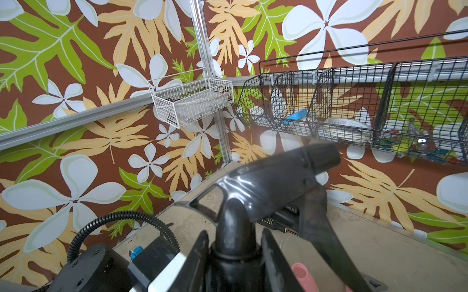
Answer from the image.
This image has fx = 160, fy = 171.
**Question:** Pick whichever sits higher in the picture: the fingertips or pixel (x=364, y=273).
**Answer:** the fingertips

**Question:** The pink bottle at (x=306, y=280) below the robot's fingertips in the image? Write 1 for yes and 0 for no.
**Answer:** 1

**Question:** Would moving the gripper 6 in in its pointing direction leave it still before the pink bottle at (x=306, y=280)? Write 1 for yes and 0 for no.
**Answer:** 0

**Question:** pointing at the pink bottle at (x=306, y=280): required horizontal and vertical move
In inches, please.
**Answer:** right 4.8, down 8.9

